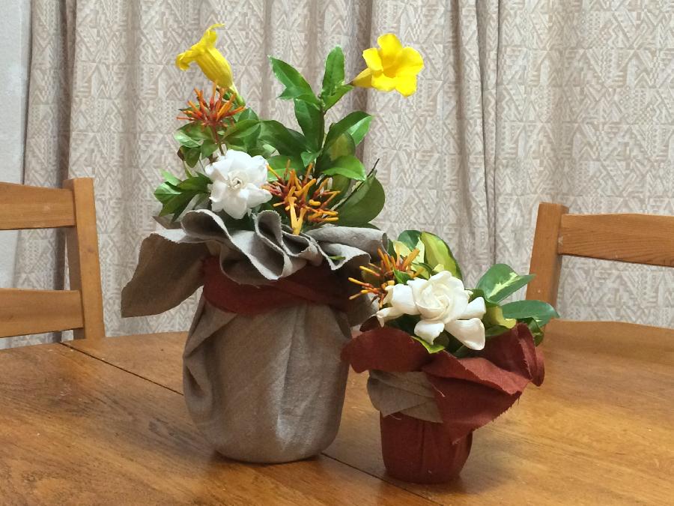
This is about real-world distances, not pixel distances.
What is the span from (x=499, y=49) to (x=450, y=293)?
1.67 meters

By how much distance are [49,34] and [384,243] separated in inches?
65.7

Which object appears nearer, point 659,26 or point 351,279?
point 351,279

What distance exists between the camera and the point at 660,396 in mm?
1001

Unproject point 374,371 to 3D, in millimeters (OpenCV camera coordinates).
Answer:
(32, 99, 697)

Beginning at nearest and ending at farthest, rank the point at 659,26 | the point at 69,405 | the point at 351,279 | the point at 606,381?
the point at 351,279
the point at 69,405
the point at 606,381
the point at 659,26

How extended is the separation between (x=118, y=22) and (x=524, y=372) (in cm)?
177

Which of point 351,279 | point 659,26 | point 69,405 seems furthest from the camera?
point 659,26

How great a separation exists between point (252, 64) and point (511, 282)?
5.28 feet

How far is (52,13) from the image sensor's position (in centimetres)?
211

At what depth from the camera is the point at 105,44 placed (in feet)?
6.92

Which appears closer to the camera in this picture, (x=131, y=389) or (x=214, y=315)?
(x=214, y=315)

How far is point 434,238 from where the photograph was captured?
736 millimetres

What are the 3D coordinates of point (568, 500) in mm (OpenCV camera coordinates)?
(187, 200, 673)

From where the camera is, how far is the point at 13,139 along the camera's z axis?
2088 mm

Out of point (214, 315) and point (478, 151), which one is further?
point (478, 151)

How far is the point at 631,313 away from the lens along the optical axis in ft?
7.10

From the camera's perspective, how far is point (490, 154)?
2201 millimetres

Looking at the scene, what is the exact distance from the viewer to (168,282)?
782 millimetres

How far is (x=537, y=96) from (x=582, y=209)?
320 mm

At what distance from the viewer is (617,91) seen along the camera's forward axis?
2.12 m

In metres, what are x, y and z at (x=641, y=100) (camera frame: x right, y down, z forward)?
(0.77, -0.39, 2.11)

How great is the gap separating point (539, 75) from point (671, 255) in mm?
1003
